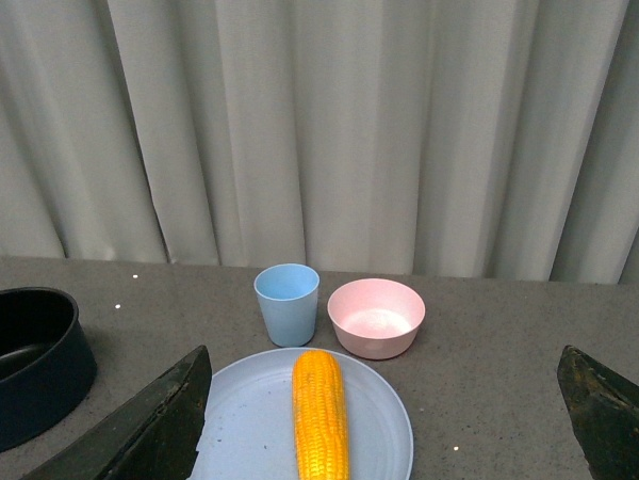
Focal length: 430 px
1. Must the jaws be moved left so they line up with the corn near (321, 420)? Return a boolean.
True
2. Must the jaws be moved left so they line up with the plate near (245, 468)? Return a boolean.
True
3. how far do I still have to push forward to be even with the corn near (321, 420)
17.9 cm
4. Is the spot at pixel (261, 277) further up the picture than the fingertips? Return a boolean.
True
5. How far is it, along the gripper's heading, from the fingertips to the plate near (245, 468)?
16.3 cm
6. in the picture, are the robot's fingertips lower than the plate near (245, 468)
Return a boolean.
False
